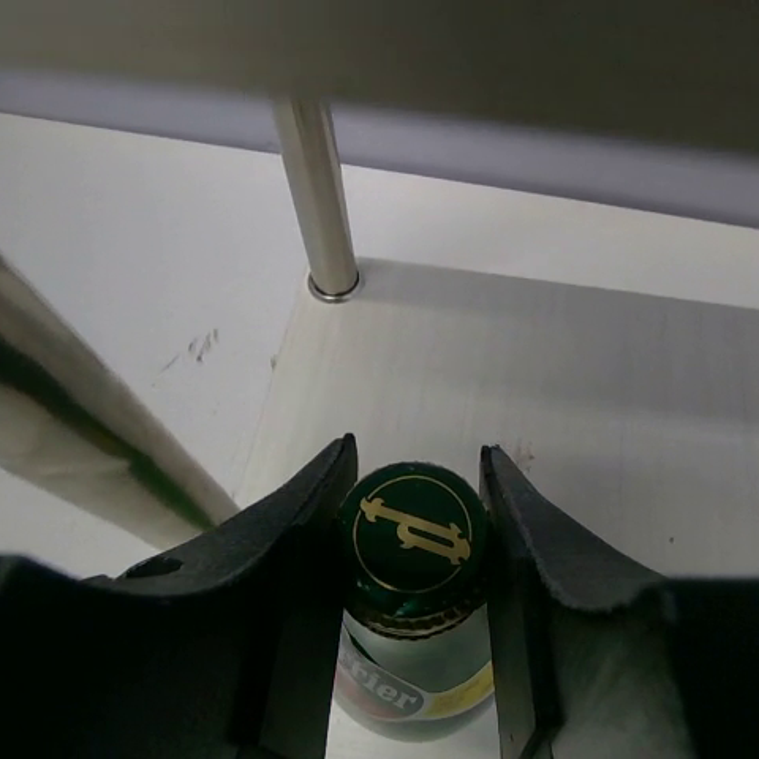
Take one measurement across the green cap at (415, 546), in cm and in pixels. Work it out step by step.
Actual size ≈ 3.3 cm
Opposite edges: (407, 464), (425, 635)
Size in pixels = sqrt((425 - 407)^2 + (635 - 464)^2) = 172 px
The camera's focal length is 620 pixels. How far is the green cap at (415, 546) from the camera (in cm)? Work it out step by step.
Depth = focal length * actual size / size in pixels = 620 * 3.3 / 172 = 11.9 cm
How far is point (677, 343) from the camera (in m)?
0.33
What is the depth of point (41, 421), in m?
0.11
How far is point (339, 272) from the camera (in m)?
0.32
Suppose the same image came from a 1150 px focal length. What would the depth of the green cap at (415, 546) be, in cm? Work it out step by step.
Depth = focal length * actual size / size in pixels = 1150 * 3.3 / 172 = 22.1 cm
